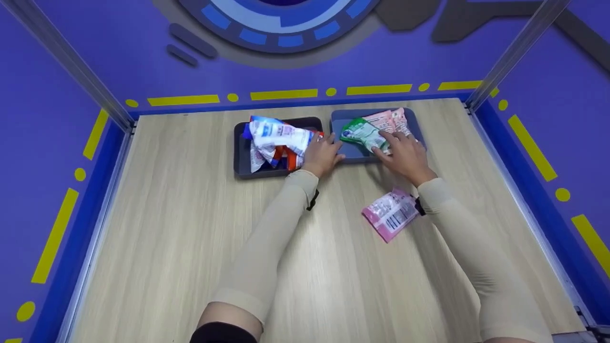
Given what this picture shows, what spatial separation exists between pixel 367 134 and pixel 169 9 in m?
0.598

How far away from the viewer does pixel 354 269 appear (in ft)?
2.001

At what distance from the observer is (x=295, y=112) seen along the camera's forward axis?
2.840 feet

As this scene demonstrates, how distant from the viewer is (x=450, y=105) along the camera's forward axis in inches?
34.47

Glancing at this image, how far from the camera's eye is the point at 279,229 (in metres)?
0.464

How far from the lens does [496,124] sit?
0.838 m

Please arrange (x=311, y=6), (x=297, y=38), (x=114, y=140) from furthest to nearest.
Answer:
1. (x=114, y=140)
2. (x=297, y=38)
3. (x=311, y=6)

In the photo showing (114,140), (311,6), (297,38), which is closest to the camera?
(311,6)

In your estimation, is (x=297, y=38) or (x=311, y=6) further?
(x=297, y=38)

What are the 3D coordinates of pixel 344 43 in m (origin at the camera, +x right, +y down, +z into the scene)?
(0.119, -0.342, 0.700)

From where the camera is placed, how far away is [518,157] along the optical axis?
0.766 m

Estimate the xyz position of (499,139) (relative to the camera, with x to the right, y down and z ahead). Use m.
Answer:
(0.654, -0.092, 0.835)

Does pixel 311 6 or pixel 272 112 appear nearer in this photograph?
pixel 311 6

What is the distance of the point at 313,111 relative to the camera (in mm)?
863

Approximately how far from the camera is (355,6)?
2.000 feet

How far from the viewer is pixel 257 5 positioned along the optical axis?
1.930ft

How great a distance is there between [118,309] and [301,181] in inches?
19.84

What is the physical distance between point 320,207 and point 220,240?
27.3 centimetres

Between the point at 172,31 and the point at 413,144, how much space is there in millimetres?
655

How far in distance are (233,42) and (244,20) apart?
6.9 centimetres

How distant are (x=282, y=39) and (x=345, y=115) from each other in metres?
0.306

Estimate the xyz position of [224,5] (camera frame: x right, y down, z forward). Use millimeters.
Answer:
(-176, -371, 581)

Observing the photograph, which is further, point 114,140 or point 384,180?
point 114,140
